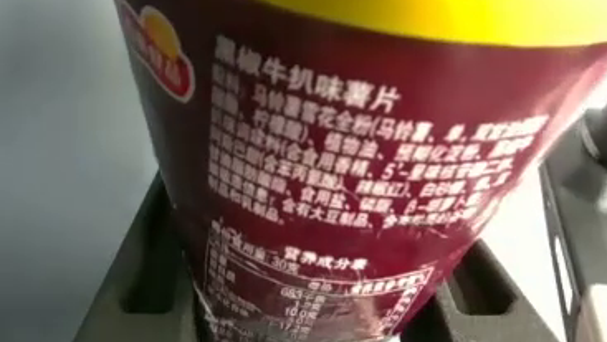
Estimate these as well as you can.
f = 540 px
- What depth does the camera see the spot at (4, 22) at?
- 314 mm.
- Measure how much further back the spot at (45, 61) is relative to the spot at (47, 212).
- 56 mm behind.
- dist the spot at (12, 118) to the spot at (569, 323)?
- Roughly 468 mm in a straight line.
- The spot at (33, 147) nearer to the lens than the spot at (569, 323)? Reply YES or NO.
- YES
